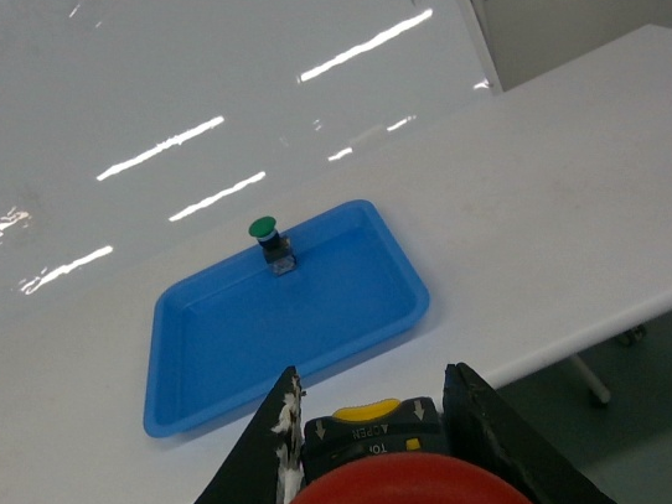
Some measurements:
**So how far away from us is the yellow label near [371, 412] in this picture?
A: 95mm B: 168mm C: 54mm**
A

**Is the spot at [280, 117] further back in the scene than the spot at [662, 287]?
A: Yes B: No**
A

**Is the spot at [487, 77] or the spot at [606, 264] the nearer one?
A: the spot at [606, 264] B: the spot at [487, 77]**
A

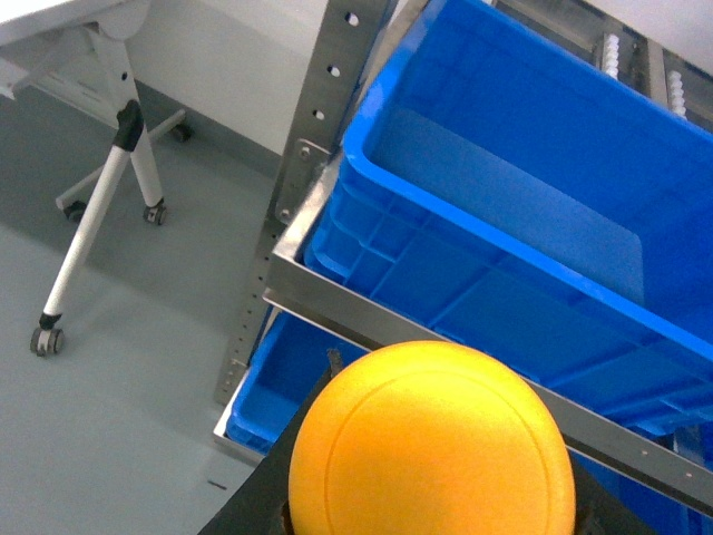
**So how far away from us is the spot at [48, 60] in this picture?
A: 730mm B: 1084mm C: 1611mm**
A

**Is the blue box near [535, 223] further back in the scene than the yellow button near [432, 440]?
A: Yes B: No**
A

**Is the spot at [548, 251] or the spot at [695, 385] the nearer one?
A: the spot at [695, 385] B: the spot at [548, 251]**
A

